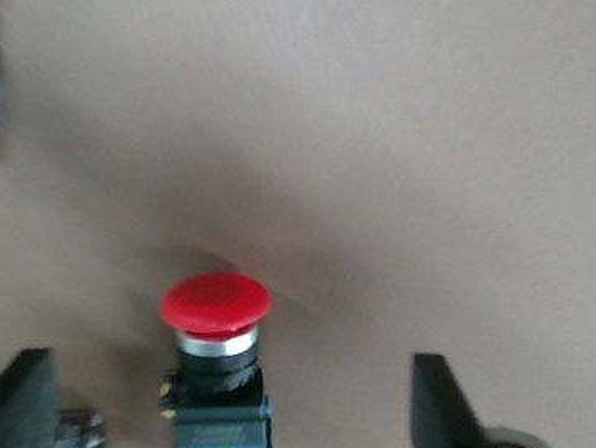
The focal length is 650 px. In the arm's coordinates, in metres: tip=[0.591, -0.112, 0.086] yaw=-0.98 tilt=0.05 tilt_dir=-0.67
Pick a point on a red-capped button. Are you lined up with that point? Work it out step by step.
Red-capped button: at (216, 306)
Where the gripper would land: (240, 285)
Error right in the image ≈ -0.008 m
Error up in the image ≈ -0.004 m
Image right, in the arm's axes = (cos(yaw), sin(yaw)) = (cos(-0.98), sin(-0.98)) = (0.557, -0.830)
Image up, in the arm's axes = (-sin(yaw), cos(yaw)) = (0.830, 0.557)
Move = error right × image right + error up × image up = -0.008 × (0.557, -0.830) + (-0.004) × (0.830, 0.557) = (-0.008, 0.004) m
New position = tip + move = (0.591, -0.112) + (-0.008, 0.004) = (0.583, -0.108) m
Distance to move = √((-0.008)² + 0.004²) = 0.009 m
Lined up (within 0.02 m)? 0.009 < 0.02, so yes
